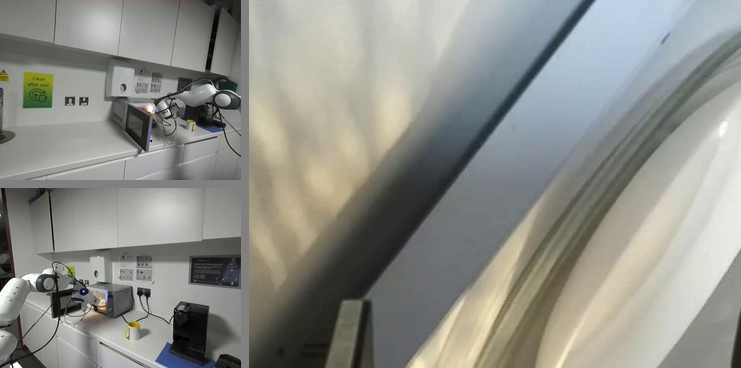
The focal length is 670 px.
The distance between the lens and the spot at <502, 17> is 8.7 in.
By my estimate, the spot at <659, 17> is 8.8 in from the camera.
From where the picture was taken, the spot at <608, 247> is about 8.9 in away.
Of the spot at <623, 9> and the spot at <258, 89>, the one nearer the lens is the spot at <258, 89>.
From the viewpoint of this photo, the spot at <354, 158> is 7.6 in away.
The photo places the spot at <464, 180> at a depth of 8.5 in.
